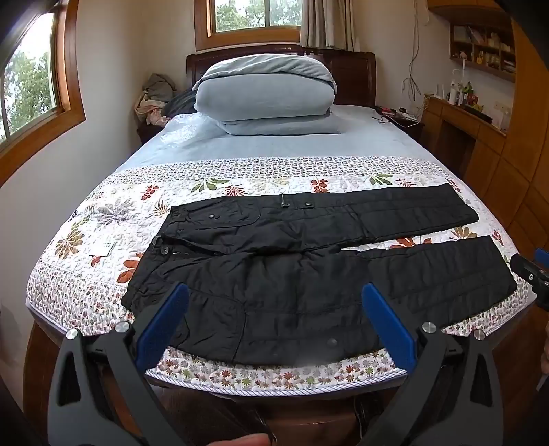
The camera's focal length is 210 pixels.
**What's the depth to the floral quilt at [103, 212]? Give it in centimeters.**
56.2

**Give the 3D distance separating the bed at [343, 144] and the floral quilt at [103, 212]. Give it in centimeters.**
108.0

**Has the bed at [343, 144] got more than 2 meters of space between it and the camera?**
no

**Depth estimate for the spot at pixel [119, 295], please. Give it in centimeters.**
34.5

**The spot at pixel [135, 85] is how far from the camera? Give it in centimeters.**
139.8

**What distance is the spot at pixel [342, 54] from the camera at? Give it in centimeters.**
145.0

